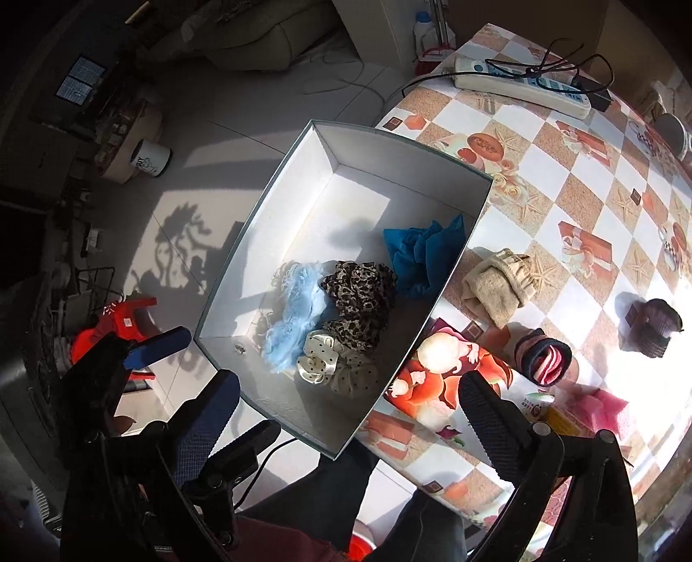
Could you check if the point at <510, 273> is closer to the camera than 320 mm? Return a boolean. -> True
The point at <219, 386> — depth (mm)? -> 89 mm.
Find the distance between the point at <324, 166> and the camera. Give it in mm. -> 309 mm.
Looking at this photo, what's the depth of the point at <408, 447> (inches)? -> 11 in.
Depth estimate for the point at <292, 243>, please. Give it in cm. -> 34 cm.
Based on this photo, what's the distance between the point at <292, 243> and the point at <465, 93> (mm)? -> 341 mm.
